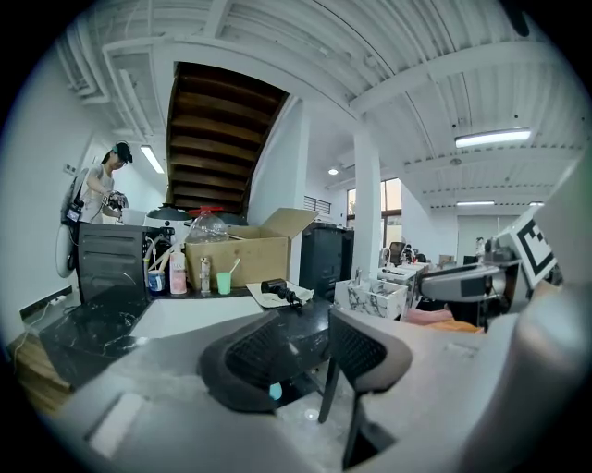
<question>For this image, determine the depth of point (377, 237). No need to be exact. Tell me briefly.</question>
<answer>Close to 1.4 metres.</answer>
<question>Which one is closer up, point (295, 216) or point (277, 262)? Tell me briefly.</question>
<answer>Point (277, 262), it seems.</answer>
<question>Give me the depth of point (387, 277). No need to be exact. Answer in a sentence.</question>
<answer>I'd estimate 1.5 metres.</answer>
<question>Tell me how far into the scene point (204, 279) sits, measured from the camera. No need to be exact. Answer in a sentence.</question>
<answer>Its depth is about 0.6 metres.</answer>
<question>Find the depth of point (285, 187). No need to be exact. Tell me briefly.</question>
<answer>Approximately 1.3 metres.</answer>
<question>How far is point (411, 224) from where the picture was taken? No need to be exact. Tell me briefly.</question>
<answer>Around 4.1 metres.</answer>
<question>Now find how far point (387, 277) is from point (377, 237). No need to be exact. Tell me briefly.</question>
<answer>Close to 0.5 metres.</answer>
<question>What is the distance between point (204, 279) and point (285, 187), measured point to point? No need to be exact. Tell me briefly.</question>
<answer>About 1.0 metres apart.</answer>
